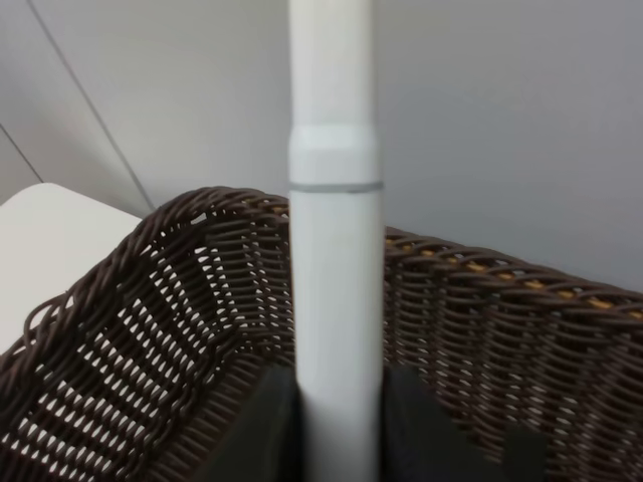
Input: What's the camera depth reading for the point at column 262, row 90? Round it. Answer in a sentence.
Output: The point at column 262, row 90 sits 32cm from the camera.
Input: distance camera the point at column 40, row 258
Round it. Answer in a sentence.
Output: The z-distance from the camera to the point at column 40, row 258 is 46cm.
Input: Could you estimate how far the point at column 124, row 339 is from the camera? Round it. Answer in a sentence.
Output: The point at column 124, row 339 sits 30cm from the camera.
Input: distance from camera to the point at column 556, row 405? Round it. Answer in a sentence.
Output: The camera is separated from the point at column 556, row 405 by 26cm.
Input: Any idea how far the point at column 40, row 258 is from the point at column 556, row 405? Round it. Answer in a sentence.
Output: Measured point to point, the point at column 40, row 258 and the point at column 556, row 405 are 37cm apart.
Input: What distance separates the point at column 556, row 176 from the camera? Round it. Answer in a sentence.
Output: In camera coordinates, the point at column 556, row 176 has a depth of 25cm.
